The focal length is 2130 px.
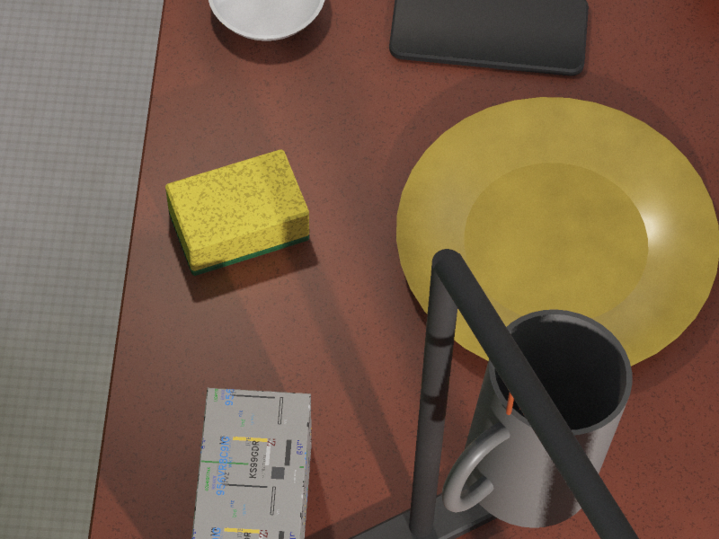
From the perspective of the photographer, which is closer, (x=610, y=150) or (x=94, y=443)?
(x=610, y=150)

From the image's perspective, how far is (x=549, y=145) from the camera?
61.04 inches

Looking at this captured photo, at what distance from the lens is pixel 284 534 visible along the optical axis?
4.350 ft

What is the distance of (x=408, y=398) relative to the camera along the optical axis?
146.0 cm

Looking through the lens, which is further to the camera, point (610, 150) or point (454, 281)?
point (610, 150)

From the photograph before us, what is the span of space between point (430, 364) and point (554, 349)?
0.226 ft

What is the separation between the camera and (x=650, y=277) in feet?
4.926

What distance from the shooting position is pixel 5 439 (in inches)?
95.16

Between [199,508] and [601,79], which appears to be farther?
[601,79]

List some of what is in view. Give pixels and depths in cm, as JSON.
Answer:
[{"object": "mug", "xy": [510, 441], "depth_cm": 112.0}]

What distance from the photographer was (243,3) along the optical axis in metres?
1.613

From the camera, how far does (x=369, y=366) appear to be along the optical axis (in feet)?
4.827

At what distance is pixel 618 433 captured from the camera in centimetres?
144.9

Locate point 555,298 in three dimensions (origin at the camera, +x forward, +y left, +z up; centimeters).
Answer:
(149.4, -13.8, -2.0)

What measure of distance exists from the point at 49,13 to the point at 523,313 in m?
1.363

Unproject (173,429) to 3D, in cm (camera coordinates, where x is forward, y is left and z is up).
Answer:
(144.7, 12.6, -10.9)

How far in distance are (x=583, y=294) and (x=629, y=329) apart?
43 millimetres

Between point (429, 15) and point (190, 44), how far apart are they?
0.181 meters
